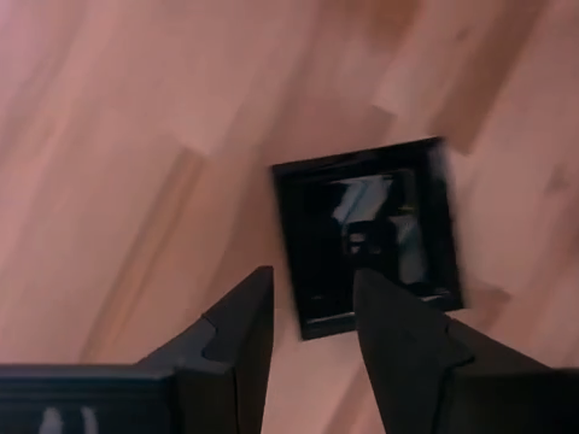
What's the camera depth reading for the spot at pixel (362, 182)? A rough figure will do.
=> 15 cm
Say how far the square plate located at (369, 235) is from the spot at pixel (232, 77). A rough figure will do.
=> 8 cm
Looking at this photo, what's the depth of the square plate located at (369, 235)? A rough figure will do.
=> 15 cm
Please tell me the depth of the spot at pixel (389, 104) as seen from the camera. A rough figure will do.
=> 15 cm
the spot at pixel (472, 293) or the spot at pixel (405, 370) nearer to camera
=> the spot at pixel (405, 370)
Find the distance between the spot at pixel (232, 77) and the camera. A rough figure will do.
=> 15 cm
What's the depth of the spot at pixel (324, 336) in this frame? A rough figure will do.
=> 16 cm
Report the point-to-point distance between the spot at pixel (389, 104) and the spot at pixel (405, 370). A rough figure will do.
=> 11 cm
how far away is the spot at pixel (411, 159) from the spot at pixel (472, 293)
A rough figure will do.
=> 6 cm
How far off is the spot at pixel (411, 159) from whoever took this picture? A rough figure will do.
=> 15 cm
